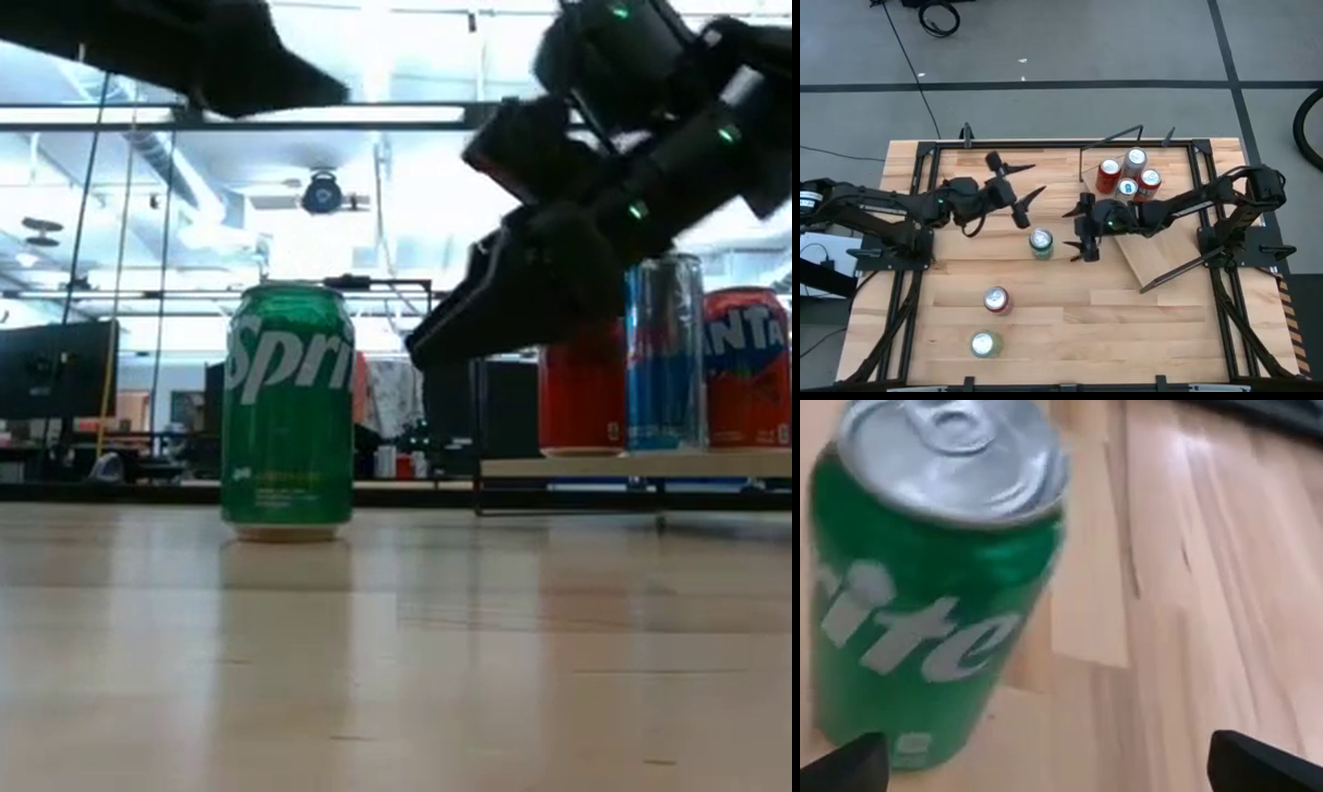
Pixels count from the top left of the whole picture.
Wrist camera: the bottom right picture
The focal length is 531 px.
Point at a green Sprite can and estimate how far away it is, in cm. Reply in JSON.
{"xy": [936, 577], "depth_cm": 11.4}
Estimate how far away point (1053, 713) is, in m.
0.237
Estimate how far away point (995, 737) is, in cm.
22.1
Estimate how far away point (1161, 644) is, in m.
0.283
